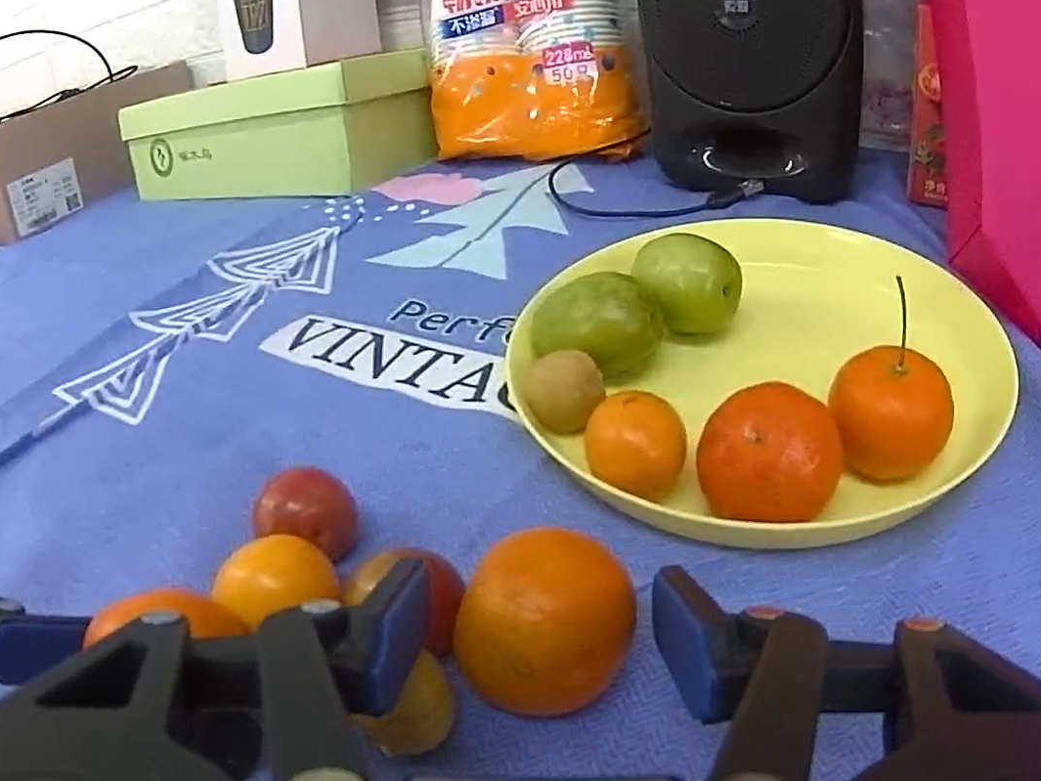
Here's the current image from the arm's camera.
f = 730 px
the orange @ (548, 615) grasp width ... 1.5 in.
